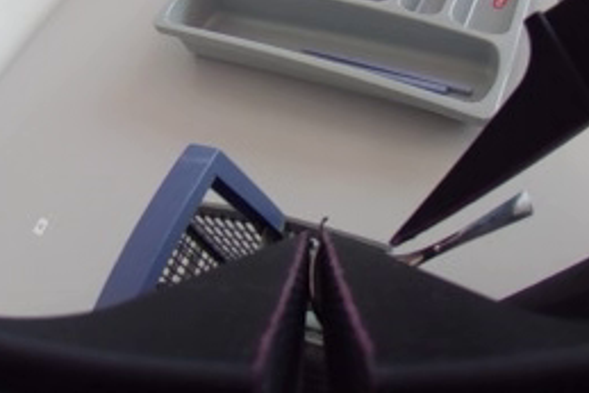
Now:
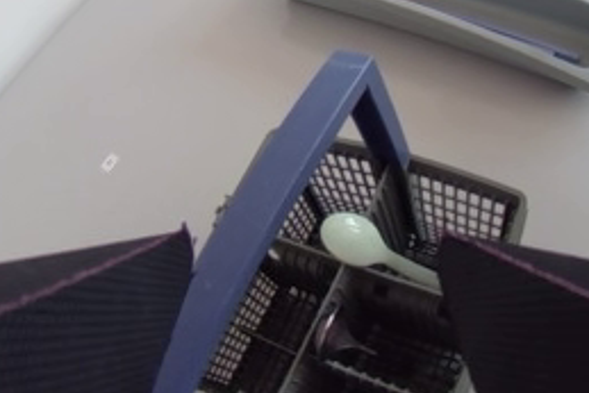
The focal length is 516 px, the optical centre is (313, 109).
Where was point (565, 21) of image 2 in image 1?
[456, 55]
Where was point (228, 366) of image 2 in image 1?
out of view
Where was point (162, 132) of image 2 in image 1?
[85, 193]
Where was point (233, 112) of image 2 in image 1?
[146, 169]
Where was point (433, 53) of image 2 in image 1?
[328, 98]
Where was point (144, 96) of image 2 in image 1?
[66, 158]
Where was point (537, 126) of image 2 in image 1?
[429, 162]
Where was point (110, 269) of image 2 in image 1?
on the gripper
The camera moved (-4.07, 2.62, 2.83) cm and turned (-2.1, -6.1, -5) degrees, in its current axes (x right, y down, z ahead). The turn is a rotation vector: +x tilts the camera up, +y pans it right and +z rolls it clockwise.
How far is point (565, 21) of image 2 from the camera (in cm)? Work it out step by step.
In image 1: (456, 55)
Lens distortion: too large to triangulate
Depth by eye ≈ 42.4 cm
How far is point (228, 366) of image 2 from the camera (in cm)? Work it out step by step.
In image 1: out of view, so can't triangulate
Depth by eye ≈ 30.0 cm
